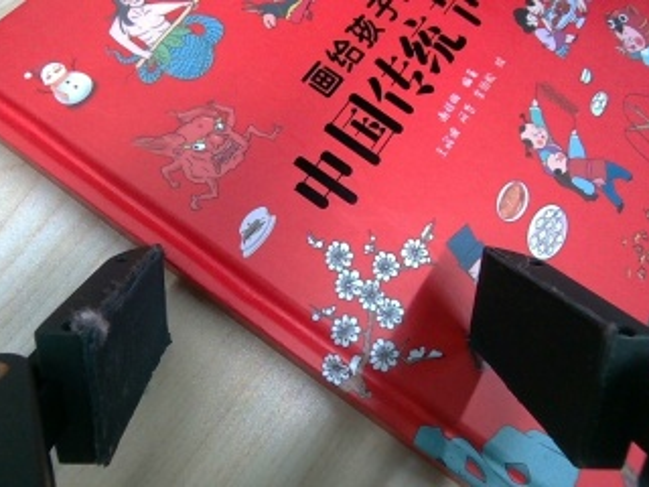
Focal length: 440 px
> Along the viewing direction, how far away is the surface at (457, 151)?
12.8cm
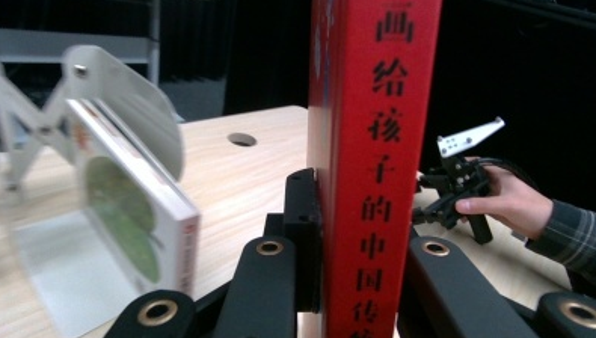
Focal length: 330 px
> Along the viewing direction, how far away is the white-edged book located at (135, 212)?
23.3cm
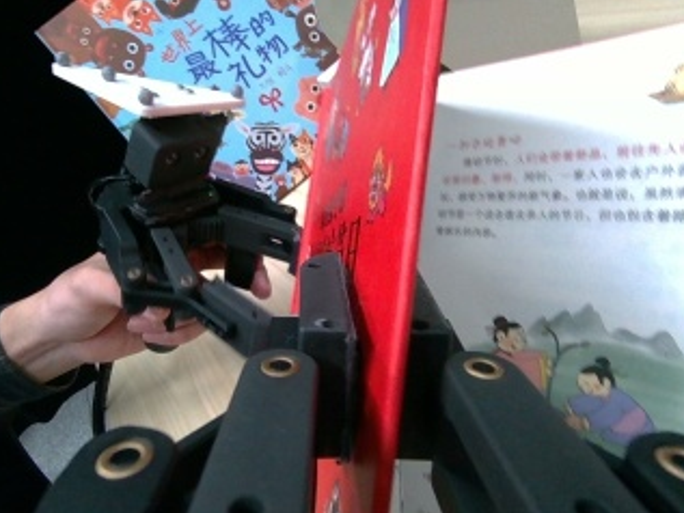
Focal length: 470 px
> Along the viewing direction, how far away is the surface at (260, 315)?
18.5cm
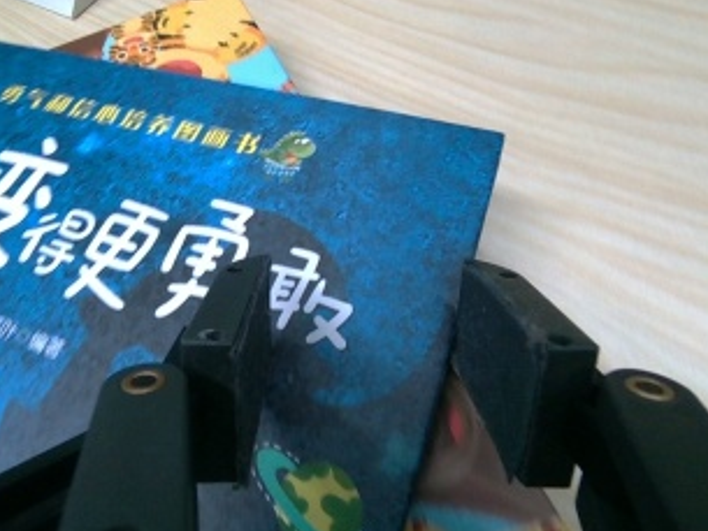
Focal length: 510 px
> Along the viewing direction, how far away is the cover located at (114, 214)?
11.1cm
